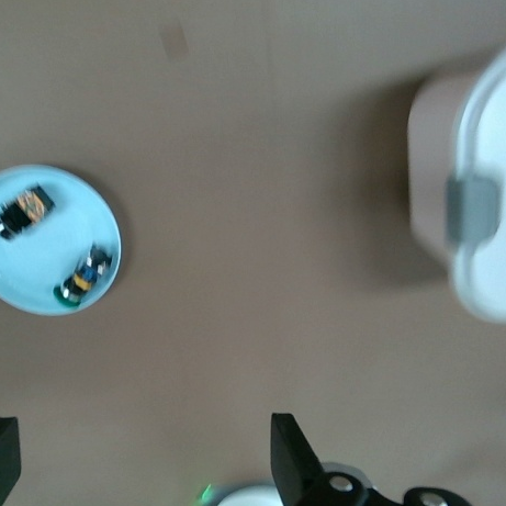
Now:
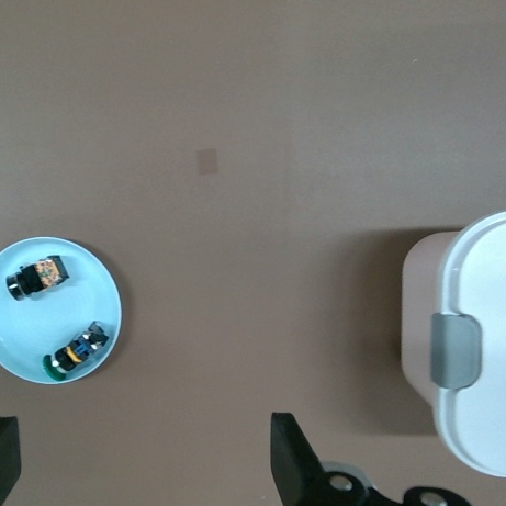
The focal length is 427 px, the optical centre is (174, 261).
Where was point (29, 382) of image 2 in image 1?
[44, 316]
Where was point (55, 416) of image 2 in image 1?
[79, 339]
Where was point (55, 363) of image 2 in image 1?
[66, 293]
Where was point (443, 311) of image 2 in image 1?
[459, 174]
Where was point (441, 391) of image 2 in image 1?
[458, 251]
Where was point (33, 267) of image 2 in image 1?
[15, 205]
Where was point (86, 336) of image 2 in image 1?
[89, 261]
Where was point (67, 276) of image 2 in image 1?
[53, 204]
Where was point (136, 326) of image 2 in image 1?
[137, 240]
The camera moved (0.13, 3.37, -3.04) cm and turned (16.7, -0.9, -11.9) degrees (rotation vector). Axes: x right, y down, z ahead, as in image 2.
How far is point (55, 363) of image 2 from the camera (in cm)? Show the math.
In image 1: (66, 293)
Lens distortion: small
Without the rotation = (66, 293) rotated by (-16.7, 0.9, 11.9) degrees = (49, 399)
Shift in y = 399 − 363 = 36 px
Pixels from centre = 399 − 261 = 138 px
Depth = (focal length × move down − pixels from centre × move ahead) ÷ shift = (427 × 3.37 − 138 × (-3.04)) ÷ 36 = (1438.99 − (-419.52)) ÷ 36 = 1858.51 ÷ 36 = 51.6 cm
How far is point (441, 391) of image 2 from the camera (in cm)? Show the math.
In image 1: (458, 251)
Lens distortion: small
Without the rotation = (458, 251) rotated by (-16.7, 0.9, 11.9) degrees = (467, 443)
Shift in y = 443 − 391 = 52 px
Pixels from centre = 443 − 261 = 182 px
Depth = (focal length × move down − pixels from centre × move ahead) ÷ shift = (427 × 3.37 − 182 × (-3.04)) ÷ 52 = (1438.99 − (-553.28)) ÷ 52 = 1992.27 ÷ 52 = 38.3 cm
